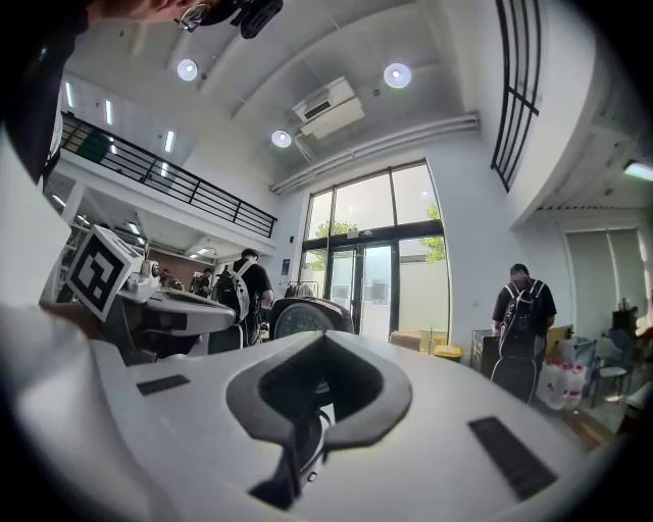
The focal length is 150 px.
what is distance of the surface at column 230, row 133 to the camera
Use a full sentence.

Looking through the camera, the surface at column 230, row 133 is about 11.5 ft away.

The surface at column 262, row 232 or the surface at column 187, row 203: which one is nearer the camera? Use a full sentence.

Between the surface at column 187, row 203 and the surface at column 262, row 232, the nearer to the camera turns out to be the surface at column 187, row 203.

Is the surface at column 411, row 293 or is the surface at column 243, row 163 the farther one from the camera? Use a full sentence.

Between the surface at column 411, row 293 and the surface at column 243, row 163, the object deeper in the scene is the surface at column 243, row 163.

